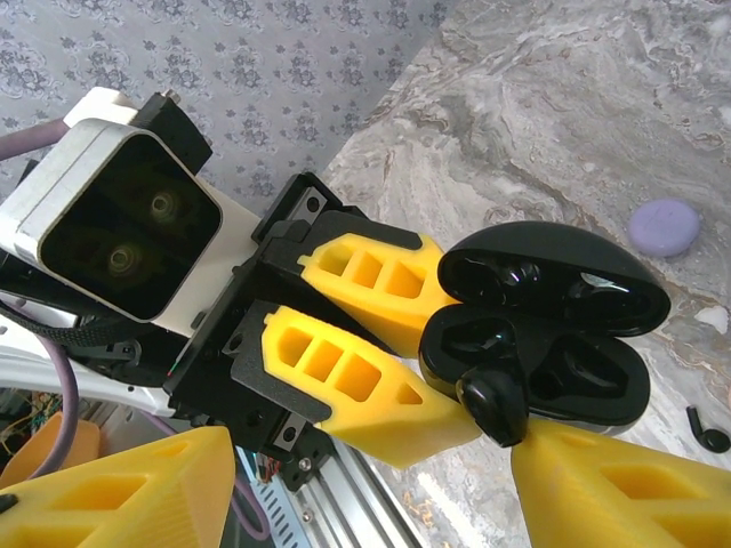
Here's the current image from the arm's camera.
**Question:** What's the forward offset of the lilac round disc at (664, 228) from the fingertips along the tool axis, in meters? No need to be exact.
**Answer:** 0.27 meters.

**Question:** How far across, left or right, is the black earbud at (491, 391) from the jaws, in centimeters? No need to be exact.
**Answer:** 2 centimeters right.

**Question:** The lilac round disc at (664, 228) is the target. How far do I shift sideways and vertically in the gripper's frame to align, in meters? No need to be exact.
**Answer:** 0.24 meters right, 0.05 meters down.

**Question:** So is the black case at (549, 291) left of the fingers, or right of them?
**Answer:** Right.

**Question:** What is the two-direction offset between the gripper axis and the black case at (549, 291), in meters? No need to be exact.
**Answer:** 0.04 meters right, 0.03 meters up.

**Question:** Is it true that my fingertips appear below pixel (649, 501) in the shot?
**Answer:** No.

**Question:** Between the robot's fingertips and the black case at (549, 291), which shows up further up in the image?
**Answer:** The black case at (549, 291).

